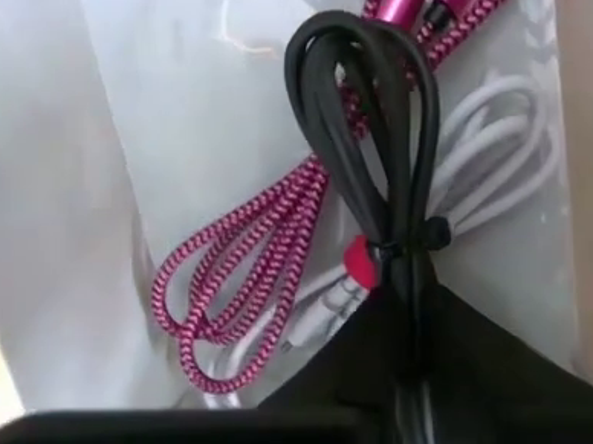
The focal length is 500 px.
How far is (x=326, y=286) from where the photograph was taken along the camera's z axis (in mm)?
140

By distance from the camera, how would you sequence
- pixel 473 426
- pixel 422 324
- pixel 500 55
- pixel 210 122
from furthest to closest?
1. pixel 210 122
2. pixel 500 55
3. pixel 422 324
4. pixel 473 426

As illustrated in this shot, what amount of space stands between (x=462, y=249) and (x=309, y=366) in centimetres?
8.1

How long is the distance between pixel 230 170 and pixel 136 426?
11.3cm

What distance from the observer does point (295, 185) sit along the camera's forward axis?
0.426 ft

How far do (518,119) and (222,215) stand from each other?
0.082m

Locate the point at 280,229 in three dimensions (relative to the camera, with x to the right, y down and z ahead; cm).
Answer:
(-0.4, 0.2, 13.6)

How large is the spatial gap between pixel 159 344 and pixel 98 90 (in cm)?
7.9

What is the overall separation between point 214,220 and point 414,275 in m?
0.070

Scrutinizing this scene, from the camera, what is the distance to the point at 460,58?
0.396 feet

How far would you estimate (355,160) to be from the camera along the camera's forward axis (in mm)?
105

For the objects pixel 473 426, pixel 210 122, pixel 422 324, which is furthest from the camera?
pixel 210 122

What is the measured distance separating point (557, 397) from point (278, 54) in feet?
0.351

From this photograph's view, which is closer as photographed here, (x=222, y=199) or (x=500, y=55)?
(x=500, y=55)

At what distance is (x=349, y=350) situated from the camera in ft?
0.235

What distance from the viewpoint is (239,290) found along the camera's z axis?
144mm

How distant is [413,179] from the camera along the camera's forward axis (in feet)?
0.350

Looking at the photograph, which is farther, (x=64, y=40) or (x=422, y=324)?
(x=64, y=40)

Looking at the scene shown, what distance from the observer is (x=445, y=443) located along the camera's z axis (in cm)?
8.0

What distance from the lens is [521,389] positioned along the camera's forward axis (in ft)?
0.191

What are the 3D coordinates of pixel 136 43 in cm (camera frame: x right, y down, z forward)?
(-4.3, -4.9, 14.2)

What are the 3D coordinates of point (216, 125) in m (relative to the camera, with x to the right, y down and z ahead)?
(-0.022, -0.027, 0.143)
